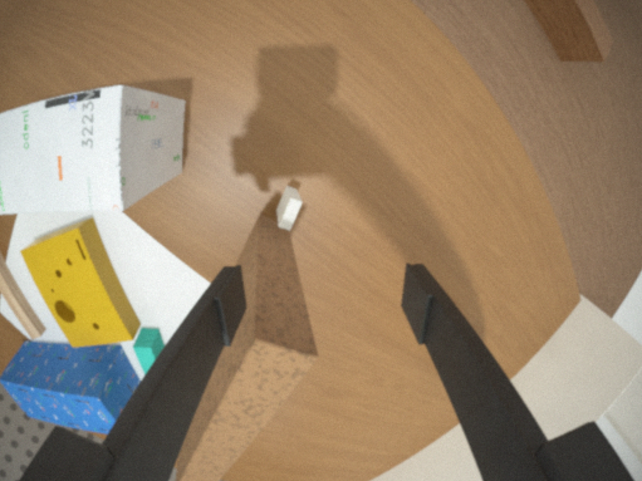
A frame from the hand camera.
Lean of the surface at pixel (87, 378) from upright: 0 degrees
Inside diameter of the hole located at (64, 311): 3.4 centimetres
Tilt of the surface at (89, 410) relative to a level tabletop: 0 degrees
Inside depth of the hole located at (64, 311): 2.1 centimetres
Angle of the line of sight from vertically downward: 25 degrees
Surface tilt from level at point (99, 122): 0 degrees
